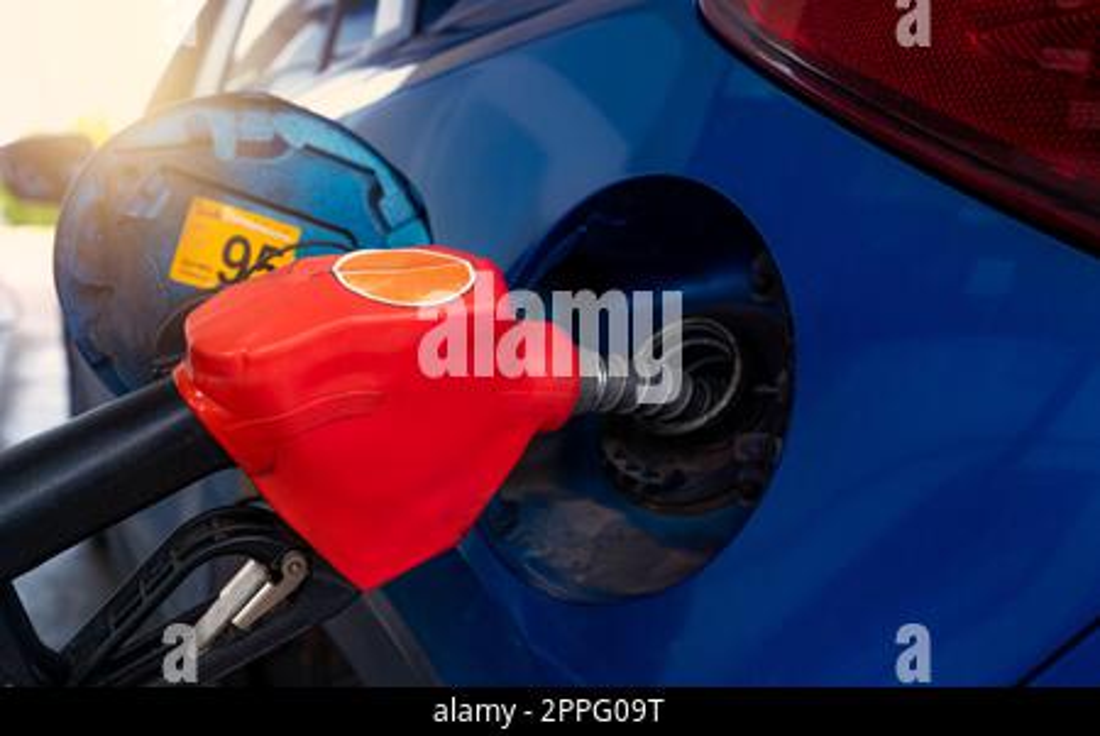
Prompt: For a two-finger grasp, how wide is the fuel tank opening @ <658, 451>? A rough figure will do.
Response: 19 centimetres

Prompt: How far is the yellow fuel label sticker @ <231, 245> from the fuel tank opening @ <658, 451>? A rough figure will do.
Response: 21 centimetres

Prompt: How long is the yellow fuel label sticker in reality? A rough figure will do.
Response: 6 centimetres

